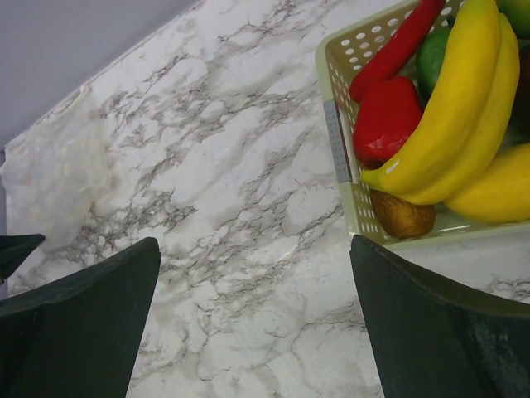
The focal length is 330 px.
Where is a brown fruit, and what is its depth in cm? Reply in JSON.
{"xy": [403, 220], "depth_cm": 29.3}
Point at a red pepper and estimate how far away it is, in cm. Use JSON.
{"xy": [392, 57], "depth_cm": 30.7}
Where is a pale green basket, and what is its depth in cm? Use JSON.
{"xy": [343, 53], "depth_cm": 32.9}
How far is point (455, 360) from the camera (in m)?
0.067
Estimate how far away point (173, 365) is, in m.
0.461
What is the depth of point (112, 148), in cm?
58.3
